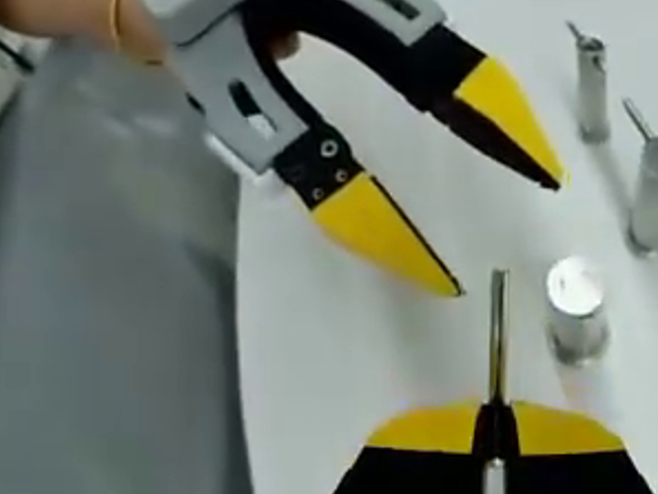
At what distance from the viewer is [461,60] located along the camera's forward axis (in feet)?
0.462

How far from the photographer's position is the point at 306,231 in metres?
0.272

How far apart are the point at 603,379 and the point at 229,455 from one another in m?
0.237

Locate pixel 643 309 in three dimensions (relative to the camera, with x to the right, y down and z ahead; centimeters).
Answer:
(13.0, 3.0, 16.5)

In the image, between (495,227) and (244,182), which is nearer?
(495,227)

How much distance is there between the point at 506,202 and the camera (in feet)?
0.721

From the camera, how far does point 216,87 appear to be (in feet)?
0.500

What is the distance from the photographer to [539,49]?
256 mm

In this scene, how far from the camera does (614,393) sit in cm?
15.8

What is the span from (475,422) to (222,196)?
0.277 m

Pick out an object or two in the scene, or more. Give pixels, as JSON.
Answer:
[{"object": "loose cotter pin", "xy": [497, 317]}]

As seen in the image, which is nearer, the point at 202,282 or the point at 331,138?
the point at 331,138

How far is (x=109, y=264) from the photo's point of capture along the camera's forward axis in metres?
0.265

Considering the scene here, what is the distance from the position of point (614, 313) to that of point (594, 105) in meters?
0.100

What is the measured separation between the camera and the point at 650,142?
0.433ft

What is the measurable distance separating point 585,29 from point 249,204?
24.9 centimetres

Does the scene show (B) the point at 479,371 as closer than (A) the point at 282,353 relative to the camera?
Yes

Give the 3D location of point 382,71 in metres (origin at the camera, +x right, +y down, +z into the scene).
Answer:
(0.017, -0.063, 0.161)
